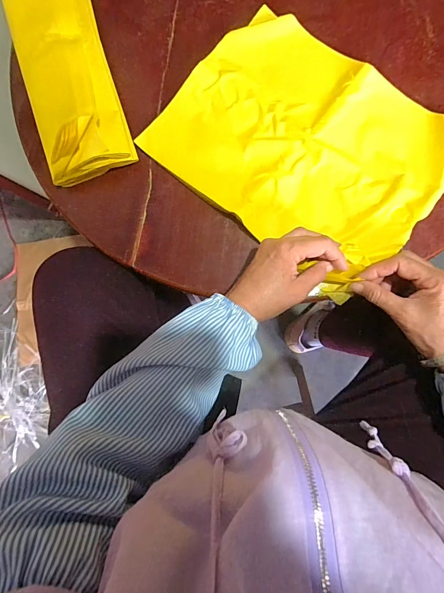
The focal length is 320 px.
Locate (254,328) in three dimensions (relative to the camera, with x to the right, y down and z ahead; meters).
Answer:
(0.034, 0.031, 0.331)

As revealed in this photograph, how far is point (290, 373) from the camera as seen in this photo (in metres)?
0.87

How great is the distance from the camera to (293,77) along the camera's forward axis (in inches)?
15.36

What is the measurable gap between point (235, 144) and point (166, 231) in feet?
0.47

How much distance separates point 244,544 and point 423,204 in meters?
0.38

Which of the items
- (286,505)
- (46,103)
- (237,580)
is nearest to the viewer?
(237,580)

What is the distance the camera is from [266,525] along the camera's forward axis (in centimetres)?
18.3

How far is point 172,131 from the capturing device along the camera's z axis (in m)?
0.41

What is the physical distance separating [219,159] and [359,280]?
0.752 feet

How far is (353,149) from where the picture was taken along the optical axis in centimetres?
38.7

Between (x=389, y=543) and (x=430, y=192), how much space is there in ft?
1.17

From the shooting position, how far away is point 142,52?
0.42 metres

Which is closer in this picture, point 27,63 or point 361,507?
point 361,507

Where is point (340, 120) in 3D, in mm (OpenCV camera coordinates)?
(151, -226, 386)

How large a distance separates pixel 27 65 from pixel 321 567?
0.58 m

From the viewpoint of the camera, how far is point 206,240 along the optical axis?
406 millimetres

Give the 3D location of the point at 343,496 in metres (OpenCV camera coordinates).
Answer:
(0.070, 0.114, 0.192)

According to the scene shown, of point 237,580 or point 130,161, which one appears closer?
point 237,580

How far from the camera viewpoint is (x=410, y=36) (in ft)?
1.27

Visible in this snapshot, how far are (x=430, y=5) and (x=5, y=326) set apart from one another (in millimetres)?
1184

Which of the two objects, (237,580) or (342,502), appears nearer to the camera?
(237,580)

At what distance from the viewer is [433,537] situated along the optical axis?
185 millimetres

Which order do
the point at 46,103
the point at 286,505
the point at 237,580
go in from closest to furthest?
the point at 237,580
the point at 286,505
the point at 46,103
